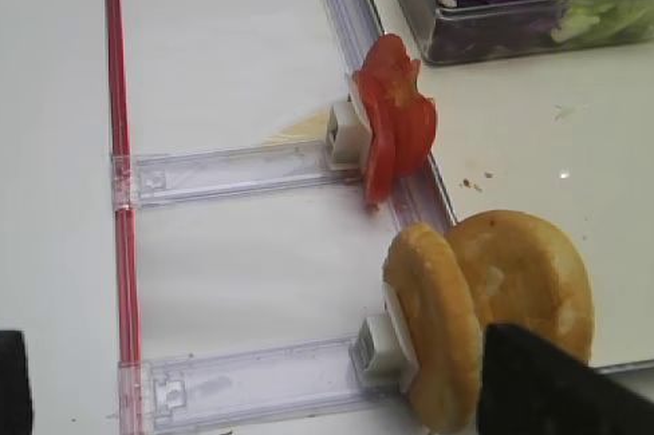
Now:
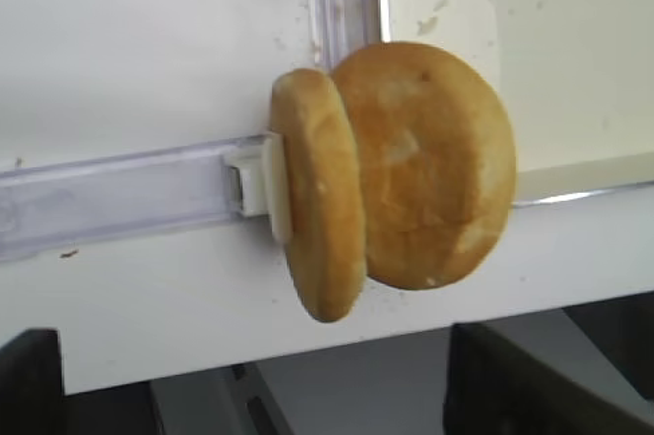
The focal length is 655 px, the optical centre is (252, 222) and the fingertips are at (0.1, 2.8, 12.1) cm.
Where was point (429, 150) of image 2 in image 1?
[512, 270]
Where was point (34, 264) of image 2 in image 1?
out of view
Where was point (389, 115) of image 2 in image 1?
[475, 263]
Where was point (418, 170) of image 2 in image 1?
[509, 290]
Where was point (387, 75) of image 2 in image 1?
[467, 237]
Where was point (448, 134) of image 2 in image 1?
[520, 250]
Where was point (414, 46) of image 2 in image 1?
[480, 215]
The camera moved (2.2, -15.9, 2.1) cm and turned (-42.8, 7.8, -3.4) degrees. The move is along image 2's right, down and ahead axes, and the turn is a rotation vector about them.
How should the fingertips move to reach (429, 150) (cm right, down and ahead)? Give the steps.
Match in image 1: (512, 270)
Lens distortion: small
Corrected for the turn = (512, 270) rotated by (42.8, -7.8, 3.4) degrees = (475, -270)
Disparity in y = -270 - 150 = -420 px
Pixels from centre = -270 - 222 = -492 px
Depth = (focal length * move down - pixels from centre * move ahead) / disparity = (655 * (-15.9) - (-492) * 2.1) / (-420) = (-10414.5 - (-1033.2)) / (-420) = -9381.3 / (-420) = 22.3 cm
Right of the camera = (x - centre x) * depth / focal length = (429 - 252) * 22.3 / 655 = 6.0 cm
Down from the camera = (y - centre y) * depth / focal length = (150 - 222) * 22.3 / 655 = -2.5 cm
From the fingertips = (right, down, depth) - fingertips = (6.0, -2.5, 22.3) - (0.1, 2.8, 12.1) = (5.9, -5.3, 10.2) cm
Is that point where the fingertips would close? no
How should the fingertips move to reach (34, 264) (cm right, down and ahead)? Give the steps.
Match in image 1: out of view, so can't triangulate
Estimated depth ≈ 28.1 cm
Right of the camera = (x - centre x) * depth / focal length = (34 - 252) * 28.1 / 655 = -9.4 cm
Down from the camera = (y - centre y) * depth / focal length = (264 - 222) * 28.1 / 655 = 1.8 cm
From the fingertips = (right, down, depth) - fingertips = (-9.4, 1.8, 28.1) - (0.1, 2.8, 12.1) = (-9.5, -1.0, 16.0) cm
Is that point where the fingertips would close? no
